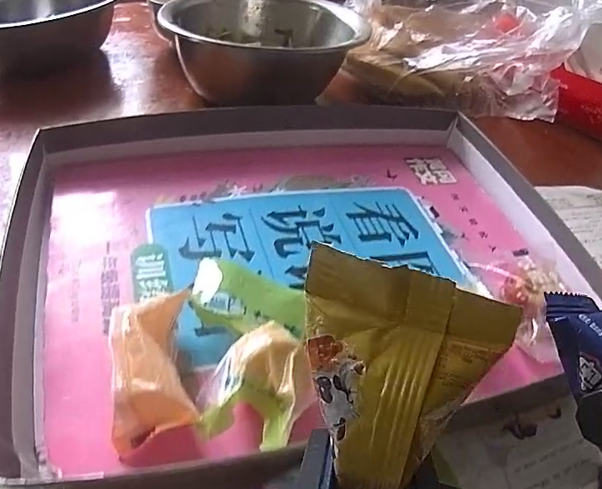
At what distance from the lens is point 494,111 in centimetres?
47.7

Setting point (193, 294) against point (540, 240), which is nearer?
point (193, 294)

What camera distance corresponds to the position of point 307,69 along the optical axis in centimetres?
36.7

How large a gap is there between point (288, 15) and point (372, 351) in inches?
16.93

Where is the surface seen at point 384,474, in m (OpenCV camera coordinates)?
(0.016, 0.046, 0.095)

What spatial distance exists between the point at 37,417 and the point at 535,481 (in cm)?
21.9

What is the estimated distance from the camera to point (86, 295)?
235mm

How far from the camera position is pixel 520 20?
15.32 inches

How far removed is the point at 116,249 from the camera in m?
0.261

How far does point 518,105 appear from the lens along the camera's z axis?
46.0 centimetres

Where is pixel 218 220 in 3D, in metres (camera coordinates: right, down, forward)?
(-0.047, -0.014, 0.288)

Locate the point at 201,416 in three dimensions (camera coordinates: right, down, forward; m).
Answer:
(-0.037, 0.060, 0.174)

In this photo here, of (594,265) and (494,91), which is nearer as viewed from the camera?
(594,265)

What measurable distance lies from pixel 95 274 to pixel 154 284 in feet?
0.105

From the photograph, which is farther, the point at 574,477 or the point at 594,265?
the point at 594,265

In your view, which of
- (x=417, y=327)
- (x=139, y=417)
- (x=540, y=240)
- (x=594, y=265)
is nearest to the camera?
(x=417, y=327)

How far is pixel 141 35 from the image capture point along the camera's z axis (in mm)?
529

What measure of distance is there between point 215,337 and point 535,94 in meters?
0.383

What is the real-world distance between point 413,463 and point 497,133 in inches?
16.54

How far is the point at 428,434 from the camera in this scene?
95 millimetres

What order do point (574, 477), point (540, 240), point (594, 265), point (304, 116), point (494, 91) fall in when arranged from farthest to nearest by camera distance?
point (494, 91) → point (304, 116) → point (540, 240) → point (594, 265) → point (574, 477)

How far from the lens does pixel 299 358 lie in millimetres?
193

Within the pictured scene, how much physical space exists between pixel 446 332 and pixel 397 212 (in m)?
0.229
